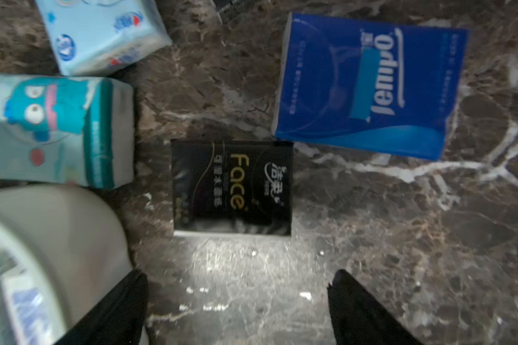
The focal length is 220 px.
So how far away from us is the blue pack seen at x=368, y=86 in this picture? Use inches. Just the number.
3.8
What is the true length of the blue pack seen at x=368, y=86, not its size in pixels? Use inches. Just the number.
2.9
